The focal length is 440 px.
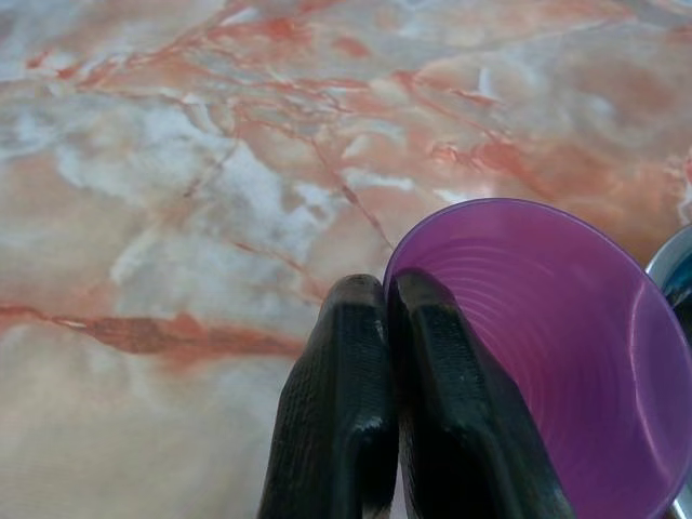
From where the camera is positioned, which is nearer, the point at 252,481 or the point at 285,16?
the point at 252,481

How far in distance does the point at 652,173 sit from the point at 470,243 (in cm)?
20.0

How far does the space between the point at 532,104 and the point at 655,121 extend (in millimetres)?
80

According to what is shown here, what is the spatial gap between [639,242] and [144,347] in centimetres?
24.2

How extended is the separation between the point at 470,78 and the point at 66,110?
0.248 m

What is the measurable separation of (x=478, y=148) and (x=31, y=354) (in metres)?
0.240

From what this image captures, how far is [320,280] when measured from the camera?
7.87 inches

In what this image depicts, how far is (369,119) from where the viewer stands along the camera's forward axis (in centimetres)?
26.2

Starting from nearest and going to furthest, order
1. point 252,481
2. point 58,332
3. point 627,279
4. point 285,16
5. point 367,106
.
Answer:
1. point 627,279
2. point 252,481
3. point 58,332
4. point 367,106
5. point 285,16

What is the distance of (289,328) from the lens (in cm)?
18.7

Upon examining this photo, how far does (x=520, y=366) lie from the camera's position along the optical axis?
129 mm

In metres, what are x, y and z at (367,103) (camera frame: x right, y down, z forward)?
(0.010, -0.096, 0.270)

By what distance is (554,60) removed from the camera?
1.013ft

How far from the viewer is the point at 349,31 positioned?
1.018 feet

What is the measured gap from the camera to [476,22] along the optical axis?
32.8 centimetres

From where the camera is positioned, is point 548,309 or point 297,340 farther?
point 297,340

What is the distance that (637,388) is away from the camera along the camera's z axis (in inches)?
3.87

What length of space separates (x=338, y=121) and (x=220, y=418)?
0.175 meters

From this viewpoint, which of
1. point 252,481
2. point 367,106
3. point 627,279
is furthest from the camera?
point 367,106

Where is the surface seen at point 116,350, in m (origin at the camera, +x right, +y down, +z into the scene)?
(-0.095, 0.037, 0.176)

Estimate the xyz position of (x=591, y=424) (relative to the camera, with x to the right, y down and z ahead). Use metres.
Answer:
(0.058, 0.040, 0.106)

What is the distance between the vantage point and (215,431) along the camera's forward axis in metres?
0.162

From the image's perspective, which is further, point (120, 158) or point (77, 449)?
point (120, 158)
